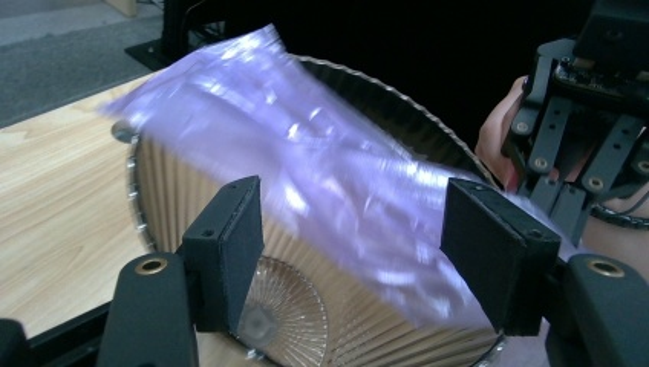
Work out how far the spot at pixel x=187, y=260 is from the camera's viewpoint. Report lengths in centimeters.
Maybe 7.2 centimeters.
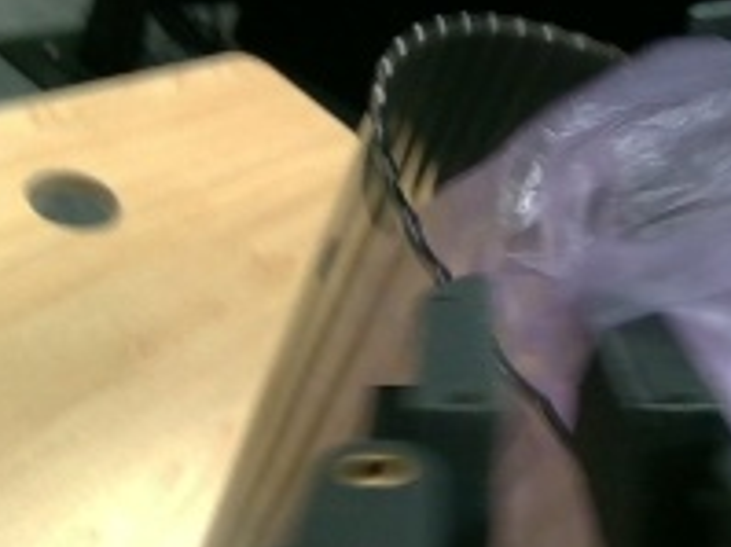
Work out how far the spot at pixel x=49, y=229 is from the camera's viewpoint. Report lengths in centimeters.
Maybe 45.6 centimeters.
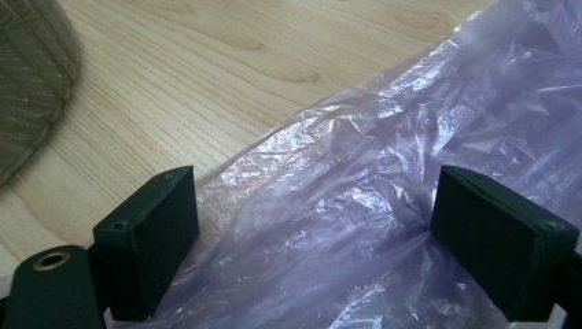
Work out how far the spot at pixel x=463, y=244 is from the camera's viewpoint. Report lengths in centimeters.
Maybe 7.6 centimeters.
